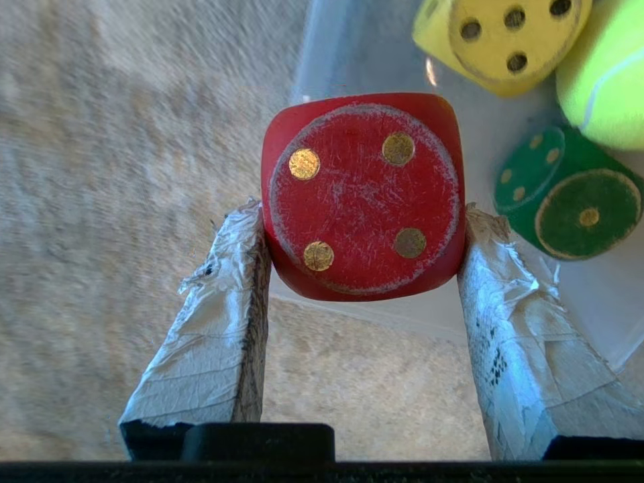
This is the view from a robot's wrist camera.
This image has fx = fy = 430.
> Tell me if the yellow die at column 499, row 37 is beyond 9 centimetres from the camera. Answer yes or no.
Yes
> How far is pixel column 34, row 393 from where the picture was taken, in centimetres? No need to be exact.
36 centimetres.
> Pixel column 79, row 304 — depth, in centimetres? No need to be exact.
Approximately 31 centimetres.
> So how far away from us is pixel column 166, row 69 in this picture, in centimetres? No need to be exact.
Depth: 22 centimetres.
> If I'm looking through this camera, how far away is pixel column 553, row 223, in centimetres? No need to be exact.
Roughly 19 centimetres from the viewpoint.
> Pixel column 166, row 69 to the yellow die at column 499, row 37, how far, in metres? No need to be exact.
0.16 metres or so.
